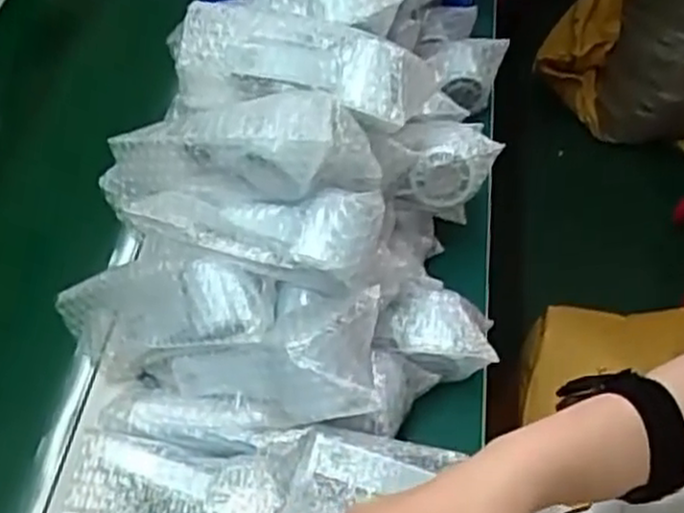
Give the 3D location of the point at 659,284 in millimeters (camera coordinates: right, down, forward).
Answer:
(821, 74, 1953)

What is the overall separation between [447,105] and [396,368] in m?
0.282

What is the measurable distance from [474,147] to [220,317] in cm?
25.4

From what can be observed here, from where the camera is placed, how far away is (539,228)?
189.5 cm

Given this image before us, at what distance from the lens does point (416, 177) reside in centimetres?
64.6

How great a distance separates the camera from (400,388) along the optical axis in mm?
588

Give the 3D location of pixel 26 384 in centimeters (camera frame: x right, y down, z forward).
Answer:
(-41.4, 16.9, 99.0)

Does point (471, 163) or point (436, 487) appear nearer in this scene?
point (436, 487)

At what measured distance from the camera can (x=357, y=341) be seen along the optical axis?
0.531 m

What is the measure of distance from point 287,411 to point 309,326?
64 mm

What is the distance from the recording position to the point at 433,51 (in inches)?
32.39

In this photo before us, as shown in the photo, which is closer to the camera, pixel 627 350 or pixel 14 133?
pixel 14 133

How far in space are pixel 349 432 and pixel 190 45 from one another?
33.3 cm

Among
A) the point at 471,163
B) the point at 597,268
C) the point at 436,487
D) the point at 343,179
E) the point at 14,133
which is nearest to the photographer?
the point at 436,487

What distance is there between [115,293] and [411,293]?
0.792 ft

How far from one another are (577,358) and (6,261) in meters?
0.963

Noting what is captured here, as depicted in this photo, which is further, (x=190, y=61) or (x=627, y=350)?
(x=627, y=350)

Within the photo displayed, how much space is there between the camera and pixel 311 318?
534mm

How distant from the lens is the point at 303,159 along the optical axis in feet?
1.705

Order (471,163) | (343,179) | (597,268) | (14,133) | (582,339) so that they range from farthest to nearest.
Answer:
(597,268)
(582,339)
(14,133)
(471,163)
(343,179)

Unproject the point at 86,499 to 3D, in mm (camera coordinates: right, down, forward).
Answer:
(-187, 178, 551)

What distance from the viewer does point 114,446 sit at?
0.573m

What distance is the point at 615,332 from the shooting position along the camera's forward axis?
4.583ft
